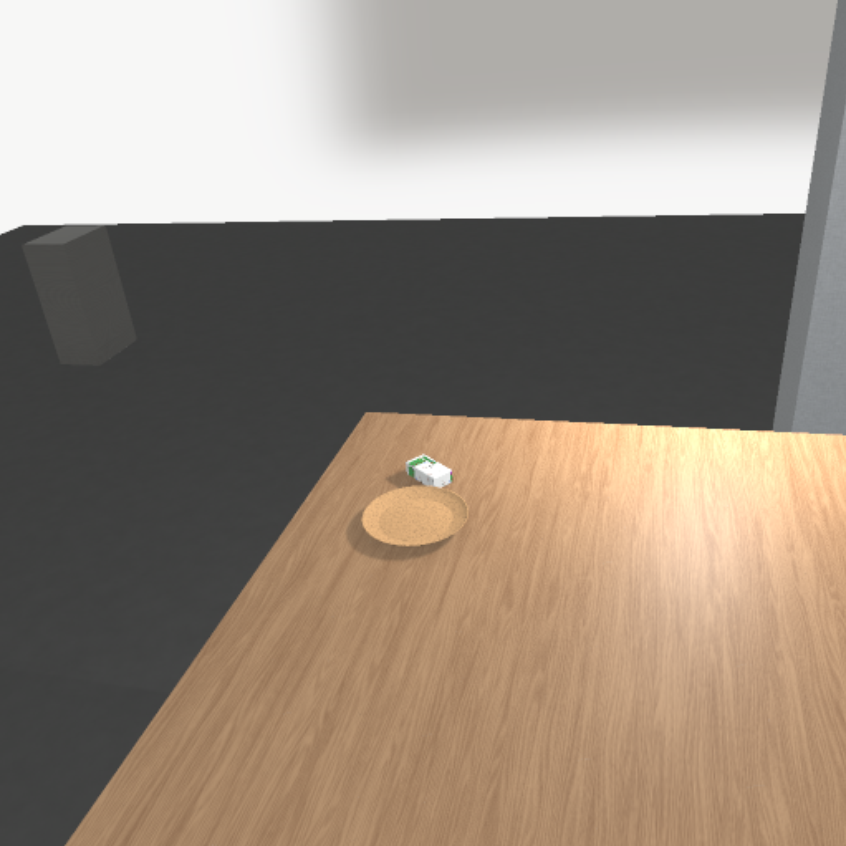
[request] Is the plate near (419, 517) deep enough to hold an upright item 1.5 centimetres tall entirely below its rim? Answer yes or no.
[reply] No.
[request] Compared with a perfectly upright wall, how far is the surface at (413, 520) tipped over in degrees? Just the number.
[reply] 90
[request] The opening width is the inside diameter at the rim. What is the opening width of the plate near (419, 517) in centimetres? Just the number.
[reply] 14.7
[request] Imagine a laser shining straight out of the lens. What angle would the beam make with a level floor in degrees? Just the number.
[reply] 27
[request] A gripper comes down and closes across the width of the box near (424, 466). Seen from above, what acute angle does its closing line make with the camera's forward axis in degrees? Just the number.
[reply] 52
